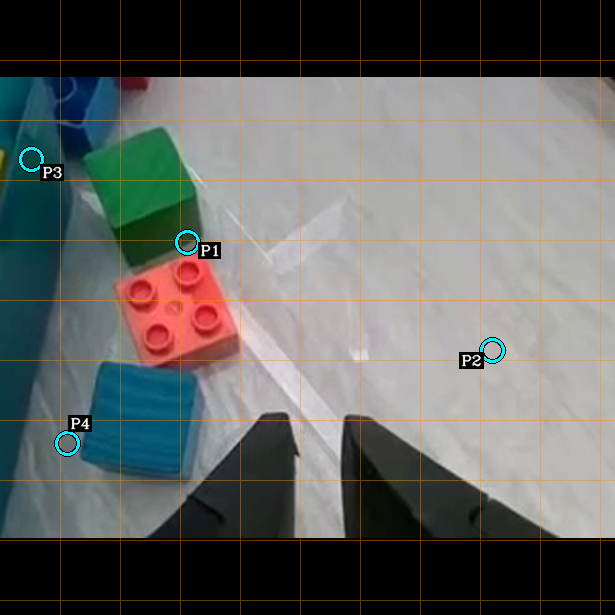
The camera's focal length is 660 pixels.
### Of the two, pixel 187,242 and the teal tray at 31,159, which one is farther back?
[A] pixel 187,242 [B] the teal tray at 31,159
[A] pixel 187,242

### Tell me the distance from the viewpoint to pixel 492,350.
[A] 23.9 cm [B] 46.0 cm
[A] 23.9 cm

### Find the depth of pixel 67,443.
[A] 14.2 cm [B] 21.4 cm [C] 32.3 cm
[B] 21.4 cm

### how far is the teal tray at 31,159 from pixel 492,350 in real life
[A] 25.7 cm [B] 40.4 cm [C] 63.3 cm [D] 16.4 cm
[D] 16.4 cm

